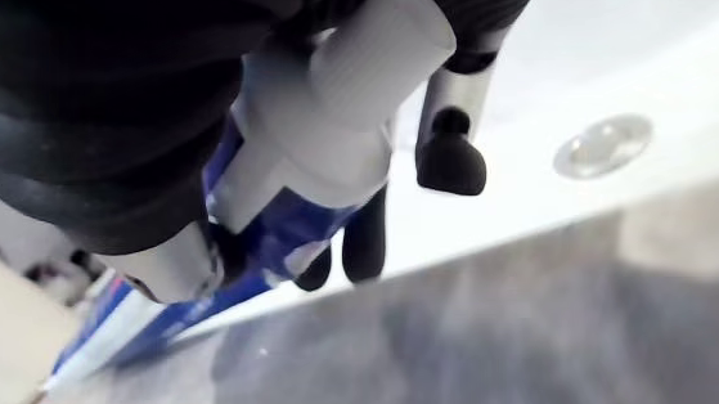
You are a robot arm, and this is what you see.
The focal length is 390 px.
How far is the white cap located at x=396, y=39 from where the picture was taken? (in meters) About 0.072 metres.
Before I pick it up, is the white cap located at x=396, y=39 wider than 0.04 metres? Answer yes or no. No.
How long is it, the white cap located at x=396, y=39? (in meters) About 0.030 metres.
